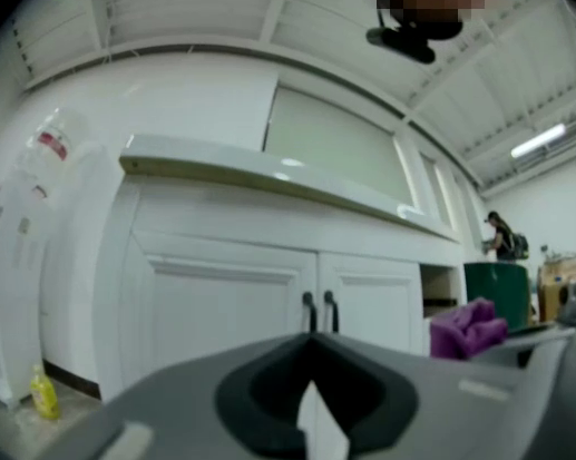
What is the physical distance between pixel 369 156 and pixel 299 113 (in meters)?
0.782

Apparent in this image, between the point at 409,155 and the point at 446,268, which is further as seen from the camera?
the point at 409,155

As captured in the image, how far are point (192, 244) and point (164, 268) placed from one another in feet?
0.167

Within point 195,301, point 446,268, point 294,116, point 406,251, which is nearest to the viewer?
point 195,301

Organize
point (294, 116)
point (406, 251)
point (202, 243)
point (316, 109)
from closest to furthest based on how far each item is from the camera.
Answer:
point (202, 243) < point (406, 251) < point (294, 116) < point (316, 109)

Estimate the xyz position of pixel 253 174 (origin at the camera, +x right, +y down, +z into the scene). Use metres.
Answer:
(-0.053, -0.084, 0.251)

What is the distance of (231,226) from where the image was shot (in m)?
0.245

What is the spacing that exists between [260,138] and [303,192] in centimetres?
86.3

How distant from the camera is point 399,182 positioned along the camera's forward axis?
5.014 ft

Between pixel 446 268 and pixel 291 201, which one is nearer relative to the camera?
pixel 291 201

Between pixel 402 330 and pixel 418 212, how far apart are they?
31.1 centimetres

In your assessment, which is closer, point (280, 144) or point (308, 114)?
point (280, 144)

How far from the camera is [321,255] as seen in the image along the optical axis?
0.272m

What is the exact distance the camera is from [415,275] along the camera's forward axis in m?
0.326

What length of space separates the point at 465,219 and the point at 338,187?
8.644 feet

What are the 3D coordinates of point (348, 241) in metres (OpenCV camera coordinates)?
(0.112, 0.020, 0.297)

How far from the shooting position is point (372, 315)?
262mm

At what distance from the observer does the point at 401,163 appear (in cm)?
168.4

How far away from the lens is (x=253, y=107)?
1058 mm

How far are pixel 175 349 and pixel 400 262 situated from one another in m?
0.444

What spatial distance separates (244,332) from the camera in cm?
20.3

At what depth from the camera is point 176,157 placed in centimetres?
21.6

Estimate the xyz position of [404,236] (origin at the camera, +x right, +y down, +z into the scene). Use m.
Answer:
(0.287, 0.010, 0.355)
